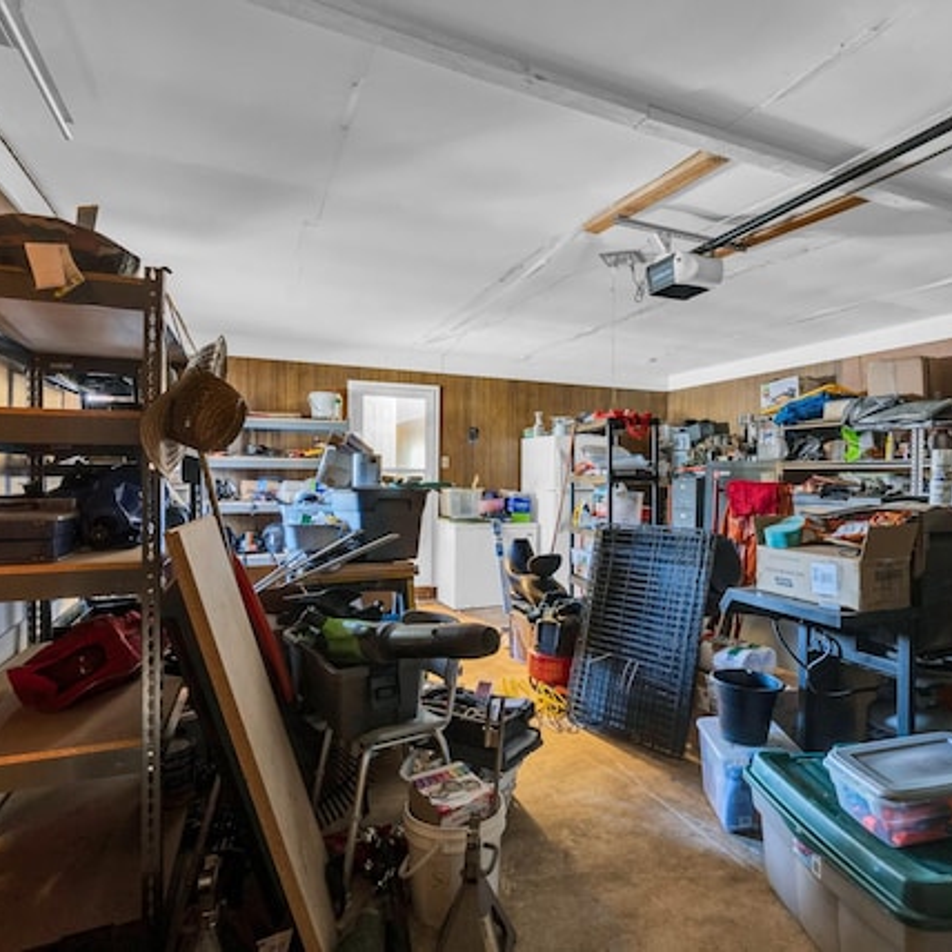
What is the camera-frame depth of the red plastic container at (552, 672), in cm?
329.7
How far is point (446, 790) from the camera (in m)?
1.563
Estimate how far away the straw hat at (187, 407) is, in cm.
142.2
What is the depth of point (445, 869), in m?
1.510
